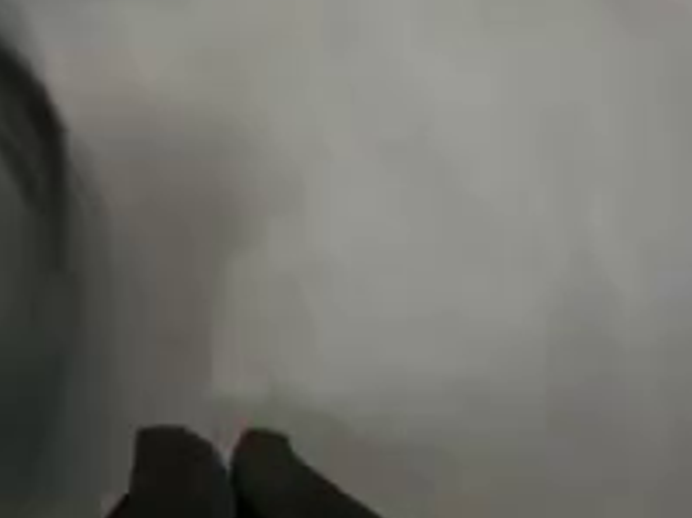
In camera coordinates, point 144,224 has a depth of twelve centimetres.
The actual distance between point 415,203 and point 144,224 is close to three centimetres.
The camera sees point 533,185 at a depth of eleven centimetres.
